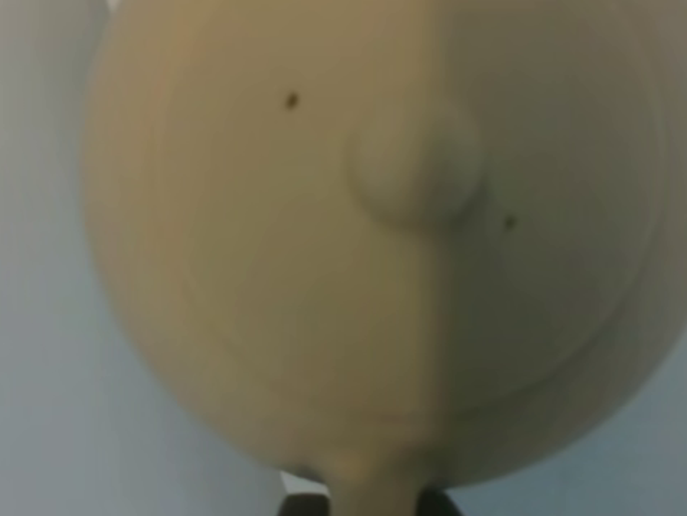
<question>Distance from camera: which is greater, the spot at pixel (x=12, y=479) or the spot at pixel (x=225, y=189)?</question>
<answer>The spot at pixel (x=12, y=479)</answer>
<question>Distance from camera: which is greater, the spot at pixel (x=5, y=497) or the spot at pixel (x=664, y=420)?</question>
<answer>The spot at pixel (x=5, y=497)</answer>
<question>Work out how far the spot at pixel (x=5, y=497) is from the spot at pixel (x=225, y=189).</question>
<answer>6.0 in</answer>
